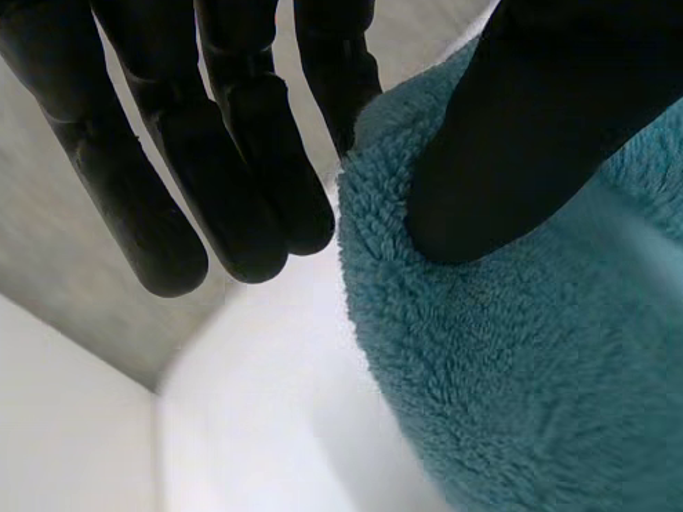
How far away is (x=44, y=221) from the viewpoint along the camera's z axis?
1.802 ft

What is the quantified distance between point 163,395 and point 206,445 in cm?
17.0

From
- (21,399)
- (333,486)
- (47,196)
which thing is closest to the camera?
(333,486)

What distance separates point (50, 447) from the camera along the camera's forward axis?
39.9 centimetres

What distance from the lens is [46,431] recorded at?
0.412 meters

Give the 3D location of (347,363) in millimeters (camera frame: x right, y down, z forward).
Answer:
(4, 76, 377)

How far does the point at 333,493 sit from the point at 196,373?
0.981ft

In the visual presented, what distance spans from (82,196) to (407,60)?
0.391 metres

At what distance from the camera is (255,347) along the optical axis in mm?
496

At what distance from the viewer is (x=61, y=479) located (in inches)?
14.89

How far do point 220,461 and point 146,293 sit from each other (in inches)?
10.21

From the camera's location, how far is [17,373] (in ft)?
1.470

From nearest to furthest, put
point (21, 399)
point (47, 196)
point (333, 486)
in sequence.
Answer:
point (333, 486) → point (21, 399) → point (47, 196)

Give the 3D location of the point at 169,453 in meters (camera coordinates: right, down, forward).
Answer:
(-0.160, 0.183, 0.483)

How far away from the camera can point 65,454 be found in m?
0.404

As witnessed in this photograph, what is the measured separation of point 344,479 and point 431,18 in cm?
53.0

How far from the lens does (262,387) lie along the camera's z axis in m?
0.437

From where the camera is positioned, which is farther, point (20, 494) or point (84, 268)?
point (84, 268)

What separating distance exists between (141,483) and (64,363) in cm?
15.7

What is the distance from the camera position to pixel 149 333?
613mm

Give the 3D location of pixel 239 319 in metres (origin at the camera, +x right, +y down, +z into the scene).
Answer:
(-0.109, 0.068, 0.570)

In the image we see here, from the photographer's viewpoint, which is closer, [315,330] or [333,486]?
[333,486]

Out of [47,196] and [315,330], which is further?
[47,196]
